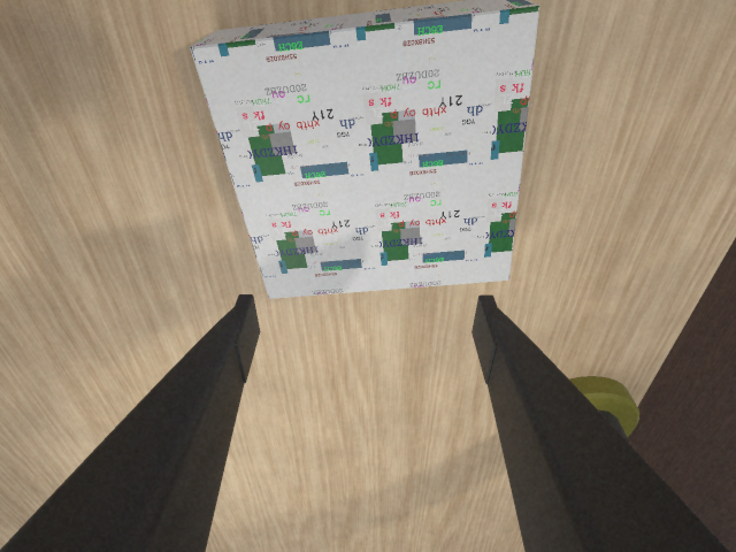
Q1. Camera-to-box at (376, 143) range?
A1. About 8.3 inches

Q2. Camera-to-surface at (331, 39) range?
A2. About 7.2 inches

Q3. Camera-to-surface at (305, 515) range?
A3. About 20.8 inches

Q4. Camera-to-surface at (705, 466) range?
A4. About 68.6 inches

